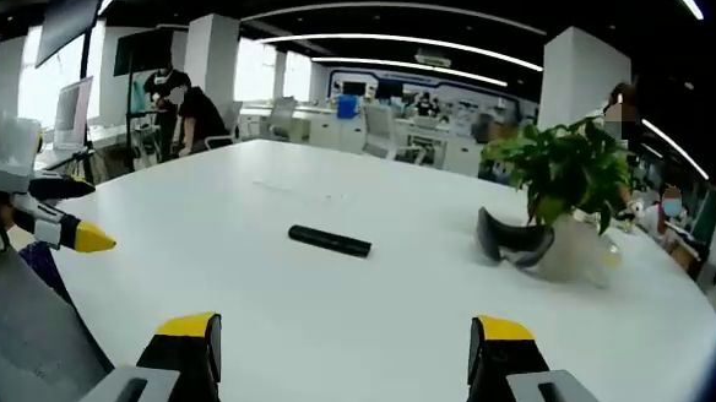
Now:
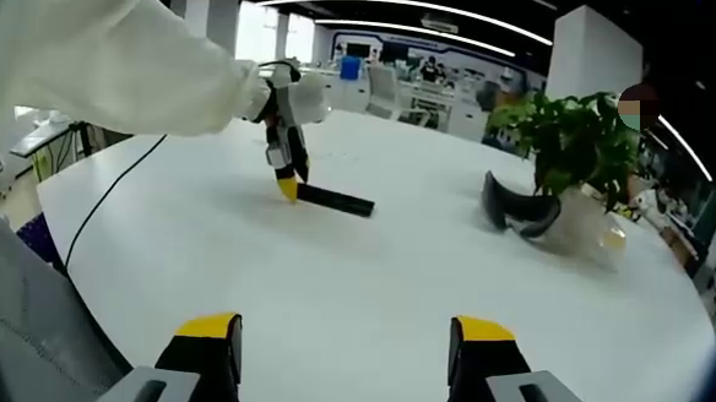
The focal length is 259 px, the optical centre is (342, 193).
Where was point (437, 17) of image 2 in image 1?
[429, 52]
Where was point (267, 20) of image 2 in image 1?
[266, 58]
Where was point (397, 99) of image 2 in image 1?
[393, 138]
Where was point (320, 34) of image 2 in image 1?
[317, 73]
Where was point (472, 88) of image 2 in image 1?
[467, 121]
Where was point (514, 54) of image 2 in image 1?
[506, 83]
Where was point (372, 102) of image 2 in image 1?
[368, 141]
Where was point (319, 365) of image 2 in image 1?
[320, 396]
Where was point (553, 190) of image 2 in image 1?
[546, 219]
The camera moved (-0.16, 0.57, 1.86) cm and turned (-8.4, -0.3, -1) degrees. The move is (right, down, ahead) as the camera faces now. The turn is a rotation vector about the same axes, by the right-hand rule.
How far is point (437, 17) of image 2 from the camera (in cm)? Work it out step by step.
In image 1: (429, 52)
Lens distortion: too large to triangulate
Depth ≈ 411.5 cm
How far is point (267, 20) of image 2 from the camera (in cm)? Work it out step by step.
In image 1: (266, 58)
Lens distortion: too large to triangulate
Depth ≈ 410.2 cm
